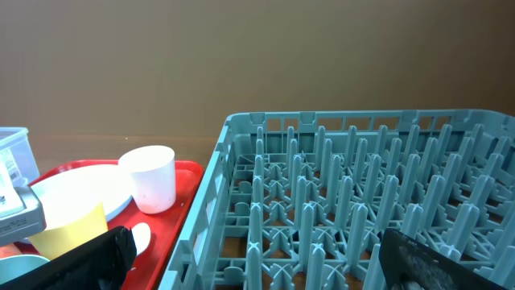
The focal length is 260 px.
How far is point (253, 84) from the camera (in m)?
0.599
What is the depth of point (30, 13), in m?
0.580
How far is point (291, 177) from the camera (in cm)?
43.2
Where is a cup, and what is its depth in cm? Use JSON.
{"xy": [147, 162], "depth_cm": 37.2}
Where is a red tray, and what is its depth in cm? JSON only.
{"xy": [165, 222], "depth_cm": 36.6}
